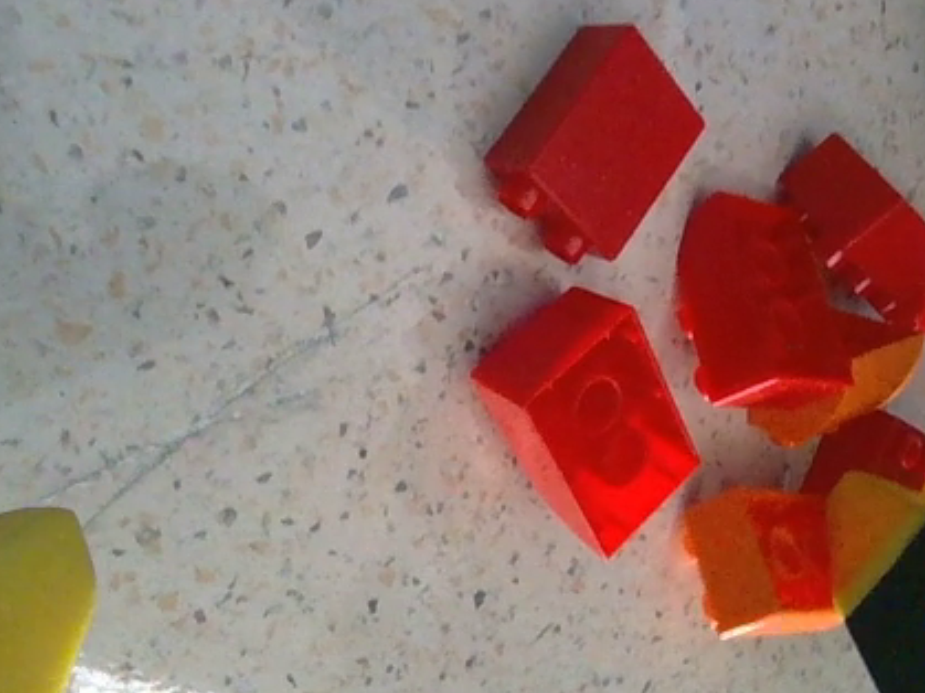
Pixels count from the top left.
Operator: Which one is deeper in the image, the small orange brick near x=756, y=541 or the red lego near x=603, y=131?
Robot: the small orange brick
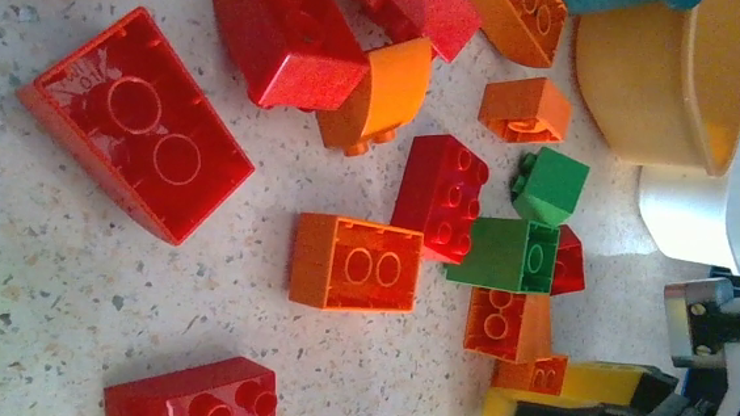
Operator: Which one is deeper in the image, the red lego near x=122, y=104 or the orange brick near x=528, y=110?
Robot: the orange brick
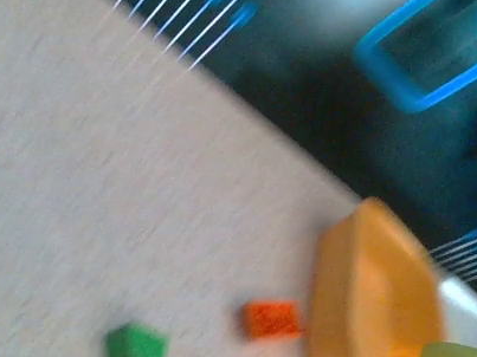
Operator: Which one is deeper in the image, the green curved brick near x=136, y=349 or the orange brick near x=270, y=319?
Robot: the orange brick
